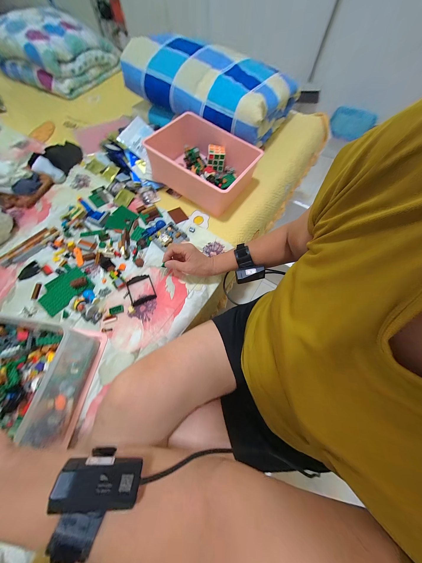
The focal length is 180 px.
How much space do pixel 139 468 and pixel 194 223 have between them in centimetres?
52.6

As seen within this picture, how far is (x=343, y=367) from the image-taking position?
180mm

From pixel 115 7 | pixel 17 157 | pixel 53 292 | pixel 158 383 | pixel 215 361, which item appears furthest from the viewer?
pixel 115 7

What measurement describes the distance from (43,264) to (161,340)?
42.8cm

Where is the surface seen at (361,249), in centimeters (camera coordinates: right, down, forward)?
(14.8, -3.2, 17.4)

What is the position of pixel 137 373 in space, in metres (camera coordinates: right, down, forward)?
(-0.128, 0.161, 0.310)

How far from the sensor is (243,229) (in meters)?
0.572

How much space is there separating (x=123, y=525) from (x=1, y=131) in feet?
4.481

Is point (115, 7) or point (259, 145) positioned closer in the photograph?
point (259, 145)

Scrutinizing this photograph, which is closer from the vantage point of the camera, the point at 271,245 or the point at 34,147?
the point at 271,245

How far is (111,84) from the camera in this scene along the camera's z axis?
0.842 metres

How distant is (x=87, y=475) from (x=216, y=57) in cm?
106.6

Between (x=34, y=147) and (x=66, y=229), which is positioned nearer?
(x=66, y=229)

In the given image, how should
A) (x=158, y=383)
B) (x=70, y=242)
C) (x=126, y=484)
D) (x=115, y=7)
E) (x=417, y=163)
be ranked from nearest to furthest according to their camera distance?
(x=417, y=163) → (x=126, y=484) → (x=158, y=383) → (x=70, y=242) → (x=115, y=7)

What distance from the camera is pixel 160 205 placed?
593mm

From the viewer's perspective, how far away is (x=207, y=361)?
0.366 meters

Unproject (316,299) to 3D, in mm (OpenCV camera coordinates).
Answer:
(125, 21, 210)

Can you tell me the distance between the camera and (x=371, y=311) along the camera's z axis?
0.548 ft

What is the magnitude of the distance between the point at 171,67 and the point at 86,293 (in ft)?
2.812

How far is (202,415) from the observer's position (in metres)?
0.395

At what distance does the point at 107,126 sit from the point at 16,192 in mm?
457

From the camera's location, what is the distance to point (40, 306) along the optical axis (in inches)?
17.79

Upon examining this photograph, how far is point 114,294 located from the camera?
0.464m
